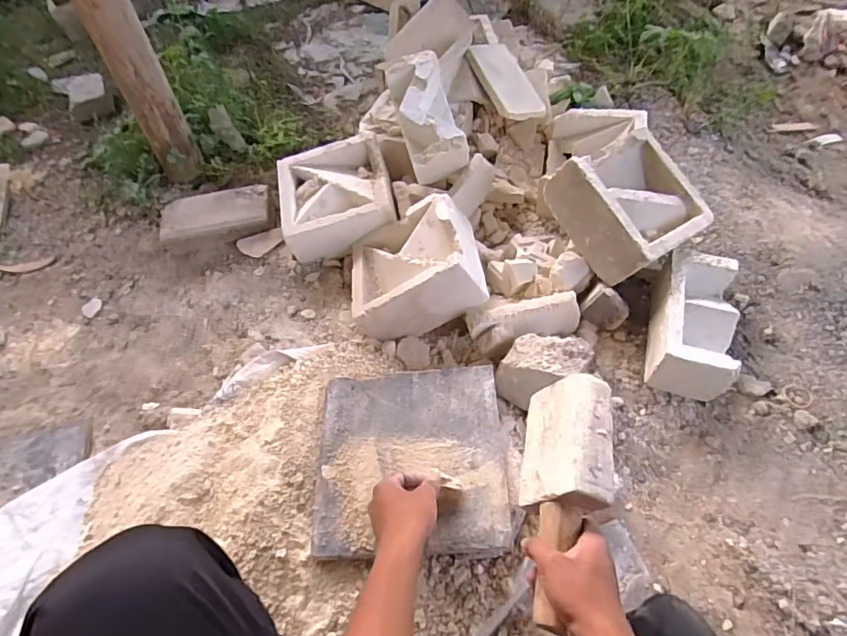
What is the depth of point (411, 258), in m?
0.82
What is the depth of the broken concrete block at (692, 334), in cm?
78.3
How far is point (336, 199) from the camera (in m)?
0.93
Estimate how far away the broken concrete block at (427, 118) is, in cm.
93.6
